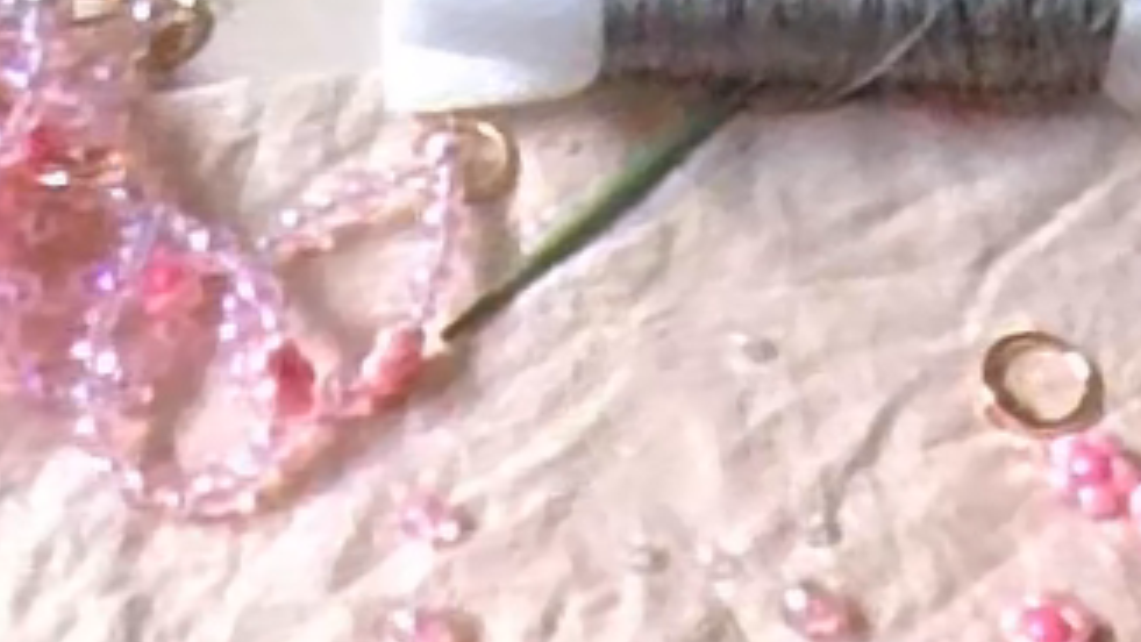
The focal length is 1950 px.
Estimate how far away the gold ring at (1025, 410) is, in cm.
37.9
